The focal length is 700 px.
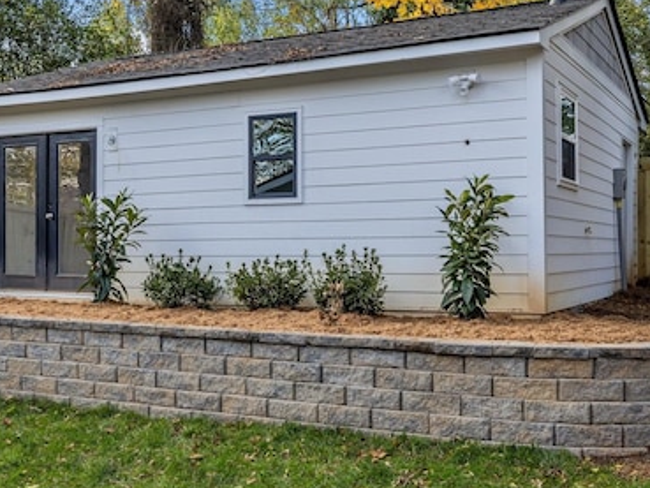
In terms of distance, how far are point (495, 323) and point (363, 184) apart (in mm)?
1647

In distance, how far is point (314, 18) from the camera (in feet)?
61.5

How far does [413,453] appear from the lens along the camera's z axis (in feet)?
13.4

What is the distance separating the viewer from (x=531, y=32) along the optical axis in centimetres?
523

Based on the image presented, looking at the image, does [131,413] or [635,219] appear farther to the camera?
[635,219]

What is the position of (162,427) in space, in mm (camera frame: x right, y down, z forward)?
(-1097, 1236, 4652)

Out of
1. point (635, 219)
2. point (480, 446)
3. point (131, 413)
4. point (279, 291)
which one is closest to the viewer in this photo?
point (480, 446)

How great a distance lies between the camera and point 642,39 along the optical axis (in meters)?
13.9

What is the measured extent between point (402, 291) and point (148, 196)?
2745 mm

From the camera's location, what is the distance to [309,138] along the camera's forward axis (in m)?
6.20

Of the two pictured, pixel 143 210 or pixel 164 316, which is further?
pixel 143 210

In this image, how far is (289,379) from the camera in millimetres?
4628

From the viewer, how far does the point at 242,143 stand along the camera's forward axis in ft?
21.2

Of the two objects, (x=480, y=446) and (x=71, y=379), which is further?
(x=71, y=379)

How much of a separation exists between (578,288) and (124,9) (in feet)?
44.2

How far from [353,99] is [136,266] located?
2743 mm

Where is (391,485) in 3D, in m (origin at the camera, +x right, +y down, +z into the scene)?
(0.34, 1.27, 3.72)

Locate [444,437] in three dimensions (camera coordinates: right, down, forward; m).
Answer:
(0.71, 1.15, 4.24)

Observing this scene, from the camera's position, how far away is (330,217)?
612cm

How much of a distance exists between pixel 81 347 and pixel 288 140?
8.37ft

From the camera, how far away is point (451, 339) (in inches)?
173

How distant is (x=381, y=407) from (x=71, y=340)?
2512mm

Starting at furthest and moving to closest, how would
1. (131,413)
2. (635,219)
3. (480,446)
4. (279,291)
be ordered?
1. (635,219)
2. (279,291)
3. (131,413)
4. (480,446)
